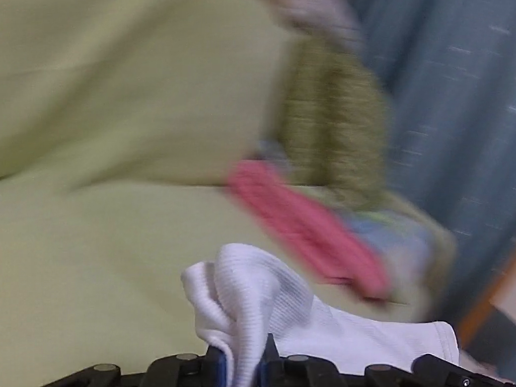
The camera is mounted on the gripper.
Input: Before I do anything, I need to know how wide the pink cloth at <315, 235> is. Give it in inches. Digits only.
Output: 4.9
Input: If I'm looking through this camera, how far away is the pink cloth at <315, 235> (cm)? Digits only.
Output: 77.5
